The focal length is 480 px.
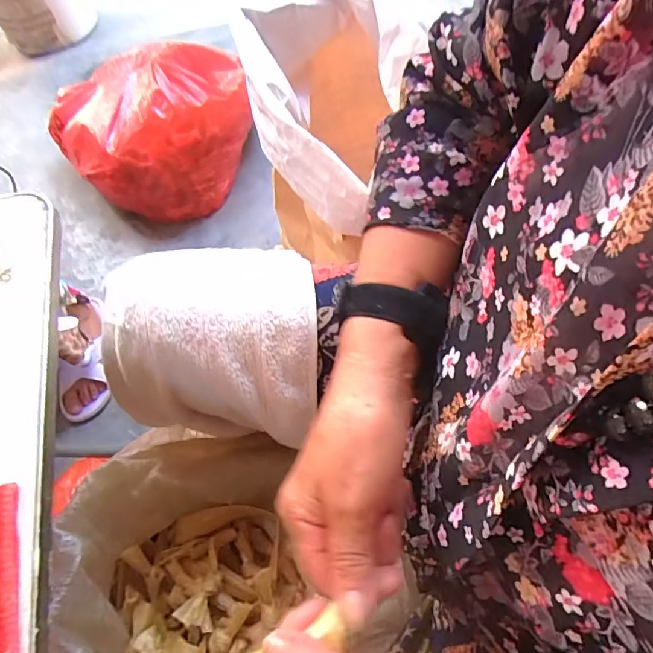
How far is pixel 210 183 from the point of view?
3.245 ft

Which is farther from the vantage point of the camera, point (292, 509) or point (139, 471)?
point (139, 471)

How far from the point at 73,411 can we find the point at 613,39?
34.74 inches

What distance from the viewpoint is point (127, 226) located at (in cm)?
103.3

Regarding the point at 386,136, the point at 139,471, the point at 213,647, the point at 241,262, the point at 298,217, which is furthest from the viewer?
the point at 298,217

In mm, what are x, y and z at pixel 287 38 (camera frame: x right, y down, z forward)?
(-55, -409, 681)

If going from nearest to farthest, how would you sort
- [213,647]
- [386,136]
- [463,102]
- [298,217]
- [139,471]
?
1. [463,102]
2. [386,136]
3. [213,647]
4. [139,471]
5. [298,217]

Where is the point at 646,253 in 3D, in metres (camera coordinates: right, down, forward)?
(0.099, -0.023, 0.148)

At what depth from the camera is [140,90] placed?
0.865 meters

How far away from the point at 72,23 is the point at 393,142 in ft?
5.373

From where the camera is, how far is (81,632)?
40.0 centimetres

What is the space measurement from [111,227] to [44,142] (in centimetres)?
32.7

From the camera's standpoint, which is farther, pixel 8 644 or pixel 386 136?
pixel 386 136

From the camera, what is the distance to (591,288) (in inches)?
6.35

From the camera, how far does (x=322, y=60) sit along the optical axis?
736 millimetres

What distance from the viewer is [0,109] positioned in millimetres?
1253

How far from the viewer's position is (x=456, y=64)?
10.93 inches

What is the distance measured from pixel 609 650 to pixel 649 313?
0.447 feet

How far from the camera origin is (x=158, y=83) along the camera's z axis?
840mm

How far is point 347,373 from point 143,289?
18.5 cm

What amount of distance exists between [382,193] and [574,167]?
5.14 inches

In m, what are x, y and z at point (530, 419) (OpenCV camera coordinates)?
(0.084, 0.038, 0.197)
